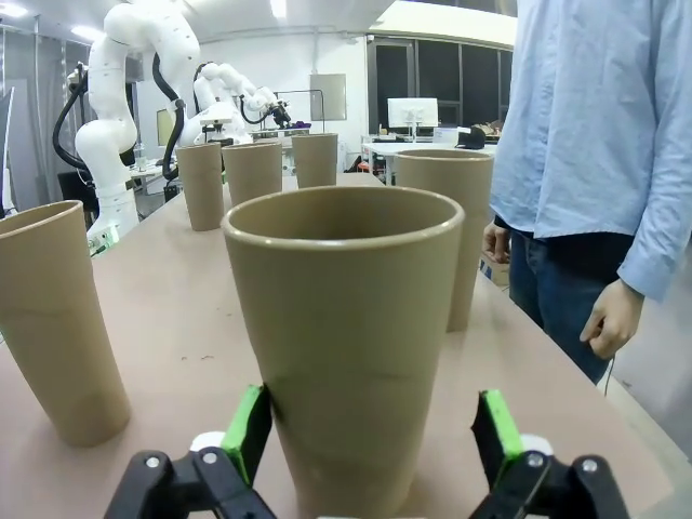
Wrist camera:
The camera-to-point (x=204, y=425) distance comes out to 24.6 centimetres.
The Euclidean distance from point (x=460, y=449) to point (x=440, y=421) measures 2.9 centimetres.
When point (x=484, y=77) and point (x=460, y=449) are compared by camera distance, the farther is point (x=484, y=77).
